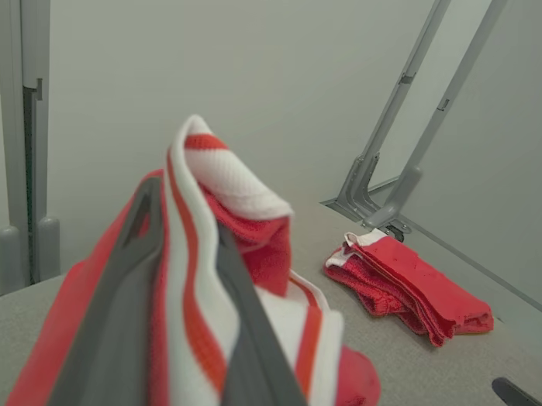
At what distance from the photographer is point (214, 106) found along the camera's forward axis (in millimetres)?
731

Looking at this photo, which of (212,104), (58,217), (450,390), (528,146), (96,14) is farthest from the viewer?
(528,146)

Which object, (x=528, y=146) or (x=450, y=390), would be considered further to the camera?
(x=528, y=146)

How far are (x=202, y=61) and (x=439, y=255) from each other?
76.5 cm

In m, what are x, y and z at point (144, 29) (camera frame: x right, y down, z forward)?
(-0.188, -0.267, 0.536)

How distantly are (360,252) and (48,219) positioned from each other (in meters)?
0.490

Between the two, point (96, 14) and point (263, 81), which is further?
point (263, 81)

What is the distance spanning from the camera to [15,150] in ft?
1.662

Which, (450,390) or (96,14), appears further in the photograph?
(96,14)

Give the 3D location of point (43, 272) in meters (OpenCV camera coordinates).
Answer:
(-0.395, 0.127, 0.616)

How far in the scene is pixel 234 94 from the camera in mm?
747

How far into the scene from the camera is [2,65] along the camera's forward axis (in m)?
0.428

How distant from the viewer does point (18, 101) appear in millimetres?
470

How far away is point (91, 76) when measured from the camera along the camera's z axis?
1.718ft

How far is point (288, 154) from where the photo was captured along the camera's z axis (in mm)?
987

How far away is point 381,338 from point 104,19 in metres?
0.527

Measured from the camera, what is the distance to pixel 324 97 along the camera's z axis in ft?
3.115

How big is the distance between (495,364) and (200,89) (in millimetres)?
561

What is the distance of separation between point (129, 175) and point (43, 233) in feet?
0.610

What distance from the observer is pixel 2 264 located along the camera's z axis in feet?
1.898

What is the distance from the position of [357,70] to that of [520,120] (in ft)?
1.144

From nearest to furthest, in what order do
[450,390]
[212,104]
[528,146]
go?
[450,390], [212,104], [528,146]

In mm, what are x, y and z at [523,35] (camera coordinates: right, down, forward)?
(513, -346, 858)
